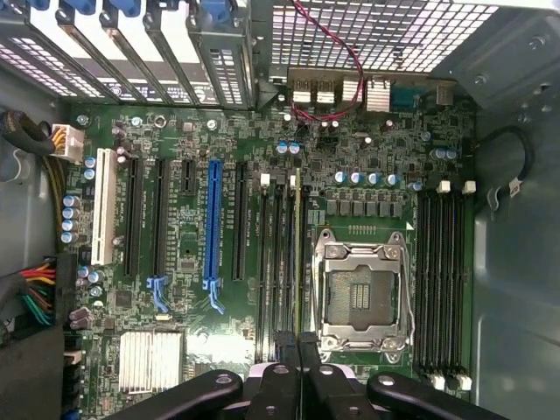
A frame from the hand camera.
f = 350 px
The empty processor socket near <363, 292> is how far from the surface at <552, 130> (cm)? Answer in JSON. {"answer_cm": 16.2}
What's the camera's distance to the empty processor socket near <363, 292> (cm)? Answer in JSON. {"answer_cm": 26.8}
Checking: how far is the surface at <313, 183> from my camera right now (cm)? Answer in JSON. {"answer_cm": 27.2}
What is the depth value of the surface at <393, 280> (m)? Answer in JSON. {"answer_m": 0.269}
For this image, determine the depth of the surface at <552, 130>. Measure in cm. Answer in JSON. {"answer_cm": 20.5}
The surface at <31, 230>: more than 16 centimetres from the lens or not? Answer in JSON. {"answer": true}
